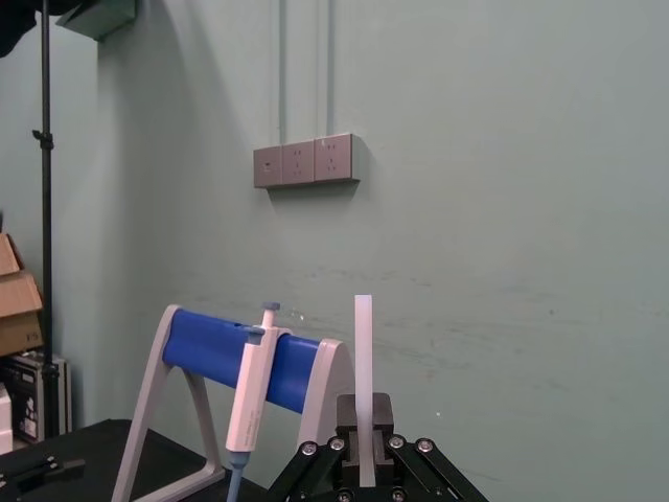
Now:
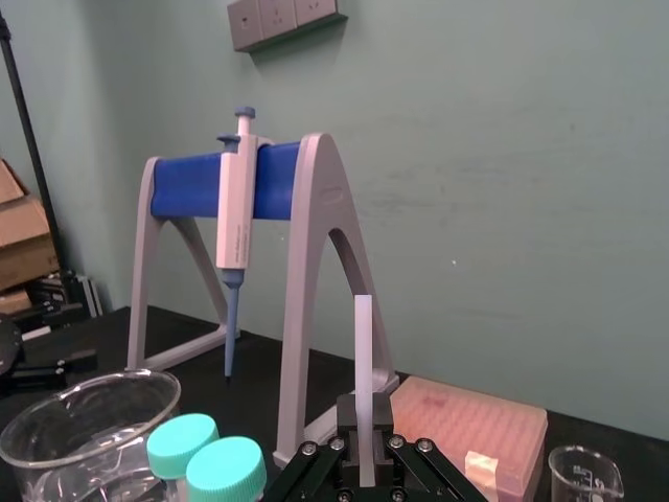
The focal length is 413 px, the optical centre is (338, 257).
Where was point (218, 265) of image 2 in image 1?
[228, 446]
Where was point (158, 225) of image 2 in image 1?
[167, 368]
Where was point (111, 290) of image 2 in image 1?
[85, 376]
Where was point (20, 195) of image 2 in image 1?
[16, 269]
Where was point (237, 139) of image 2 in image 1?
[262, 332]
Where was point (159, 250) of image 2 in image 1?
[146, 347]
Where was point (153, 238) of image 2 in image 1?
[159, 383]
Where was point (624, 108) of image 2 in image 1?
[597, 306]
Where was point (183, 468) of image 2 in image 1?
out of view
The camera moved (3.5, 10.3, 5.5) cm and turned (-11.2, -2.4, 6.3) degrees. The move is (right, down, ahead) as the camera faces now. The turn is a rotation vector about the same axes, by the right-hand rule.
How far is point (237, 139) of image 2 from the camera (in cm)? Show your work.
Match in image 1: (262, 332)
Lens distortion: small
Without the rotation = (262, 332) rotated by (11.2, 2.4, -6.3) degrees = (285, 257)
Parallax in y = 257 - 139 = 118 px
Pixels from centre = 257 - 257 = 0 px
Depth = (focal length × move down - pixels from centre × move ahead) / parallax = (413 × 10.3 - 0 × 5.5) / 118 = (4253.9 - 0) / 118 = 4253.9 / 118 = 36.0 cm
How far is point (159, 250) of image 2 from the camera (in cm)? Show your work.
Match in image 1: (146, 347)
Lens distortion: small
Without the rotation = (146, 347) rotated by (11.2, 2.4, -6.3) degrees = (178, 283)
Parallax in y = 283 - 250 = 33 px
Pixels from centre = 283 - 257 = 26 px
Depth = (focal length × move down - pixels from centre × move ahead) / parallax = (413 × 10.3 - 26 × 5.5) / 33 = (4253.9 - 143) / 33 = 4110.9 / 33 = 124.6 cm
